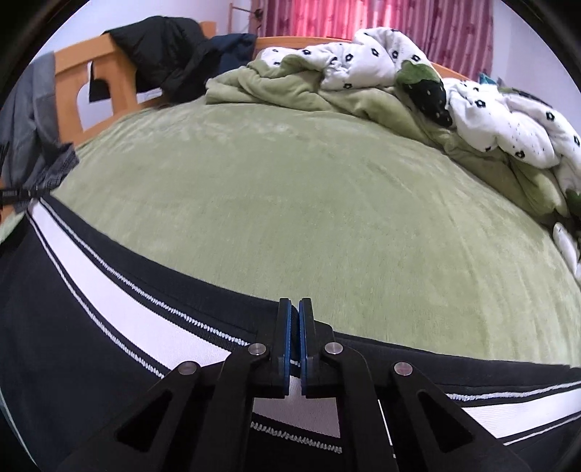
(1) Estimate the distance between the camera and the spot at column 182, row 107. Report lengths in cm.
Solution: 59.0 cm
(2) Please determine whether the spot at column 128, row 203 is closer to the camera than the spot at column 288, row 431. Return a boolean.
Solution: false
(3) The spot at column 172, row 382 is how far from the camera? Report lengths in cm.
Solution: 5.4 cm
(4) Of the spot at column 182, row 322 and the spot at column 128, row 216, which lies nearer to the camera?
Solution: the spot at column 182, row 322
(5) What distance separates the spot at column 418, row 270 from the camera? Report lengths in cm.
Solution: 18.1 cm
